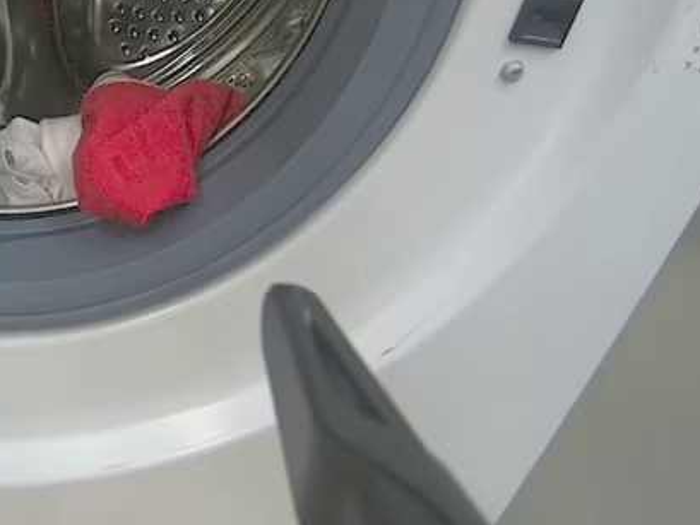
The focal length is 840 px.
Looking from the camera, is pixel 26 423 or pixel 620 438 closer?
pixel 26 423

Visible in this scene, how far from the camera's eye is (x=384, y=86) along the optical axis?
32.4 centimetres

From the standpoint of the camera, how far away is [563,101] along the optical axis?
35.5 centimetres

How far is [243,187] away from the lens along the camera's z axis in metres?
0.35

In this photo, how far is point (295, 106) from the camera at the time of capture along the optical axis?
34.4 cm

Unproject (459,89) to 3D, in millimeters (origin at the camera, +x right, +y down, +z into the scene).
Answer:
(41, -66, 338)

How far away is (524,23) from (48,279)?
0.21 m

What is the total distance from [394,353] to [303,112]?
0.12 meters

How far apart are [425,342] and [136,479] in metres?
0.14

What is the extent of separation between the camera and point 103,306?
1.139 ft

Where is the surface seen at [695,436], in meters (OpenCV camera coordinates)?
(0.323, 0.167, 0.958)

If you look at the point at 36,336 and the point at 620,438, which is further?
the point at 620,438

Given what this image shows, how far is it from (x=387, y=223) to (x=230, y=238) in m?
0.07

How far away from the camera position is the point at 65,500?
38.5 cm

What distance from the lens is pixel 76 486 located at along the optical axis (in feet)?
1.25

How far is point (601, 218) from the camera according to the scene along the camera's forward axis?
14.85 inches

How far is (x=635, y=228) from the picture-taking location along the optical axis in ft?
1.27

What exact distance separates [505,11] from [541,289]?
125 mm

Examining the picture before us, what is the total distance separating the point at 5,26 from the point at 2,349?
323 millimetres

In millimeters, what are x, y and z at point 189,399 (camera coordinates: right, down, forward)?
(-73, 65, 391)
